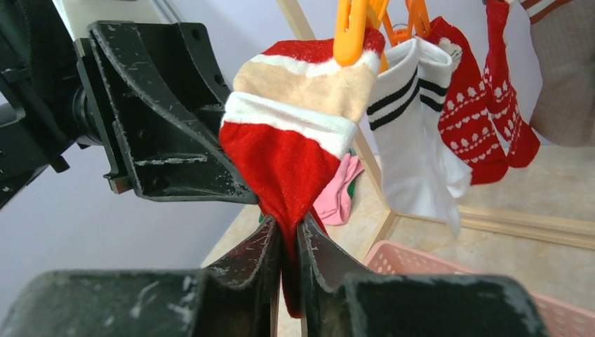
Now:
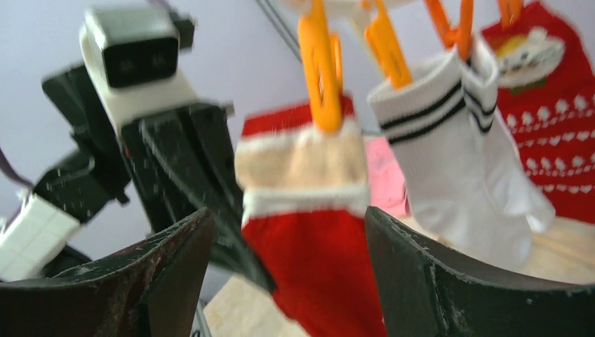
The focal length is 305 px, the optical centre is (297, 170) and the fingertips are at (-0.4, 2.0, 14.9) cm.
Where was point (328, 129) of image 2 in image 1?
[343, 61]
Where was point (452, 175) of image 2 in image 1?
[413, 153]
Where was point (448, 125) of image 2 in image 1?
[411, 107]
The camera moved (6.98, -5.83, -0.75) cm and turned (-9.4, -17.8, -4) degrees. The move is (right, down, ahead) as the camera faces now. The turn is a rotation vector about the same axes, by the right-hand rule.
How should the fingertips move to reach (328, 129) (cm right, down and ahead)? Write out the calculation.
Match in image 1: (343, 61)
Lens distortion: small
Without the rotation = (343, 61) rotated by (9.4, 17.8, 4) degrees = (469, -9)
Shift in x = 469 - 328 = 141 px
Pixels from centre = 469 - 297 = 172 px
Depth = (focal length · move right - pixels from centre · move ahead) / shift = (305 · 6.98 - 172 · (-0.75)) / 141 = (2128.9 - (-129)) / 141 = 2257.9 / 141 = 16.0 cm
Right of the camera = (x - centre x) · depth / focal length = (328 - 297) · 16.0 / 305 = 1.6 cm
Down from the camera = (y - centre y) · depth / focal length = (129 - 170) · 16.0 / 305 = -2.2 cm
From the fingertips = (right, down, depth) - fingertips = (1.6, -2.2, 16.0) - (-0.4, 2.0, 14.9) = (2.0, -4.2, 1.1) cm
Between the fingers? no
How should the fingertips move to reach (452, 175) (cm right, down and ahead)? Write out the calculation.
Match in image 1: (413, 153)
Lens distortion: small
Without the rotation = (413, 153) rotated by (9.4, 17.8, 4) degrees = (549, 107)
Shift in x = 549 - 452 = 97 px
Pixels from centre = 549 - 297 = 252 px
Depth = (focal length · move right - pixels from centre · move ahead) / shift = (305 · 6.98 - 252 · (-0.75)) / 97 = (2128.9 - (-189)) / 97 = 2317.9 / 97 = 23.9 cm
Right of the camera = (x - centre x) · depth / focal length = (452 - 297) · 23.9 / 305 = 12.1 cm
Down from the camera = (y - centre y) · depth / focal length = (175 - 170) · 23.9 / 305 = 0.4 cm
From the fingertips = (right, down, depth) - fingertips = (12.1, 0.4, 23.9) - (-0.4, 2.0, 14.9) = (12.5, -1.6, 9.0) cm
Between the fingers? no
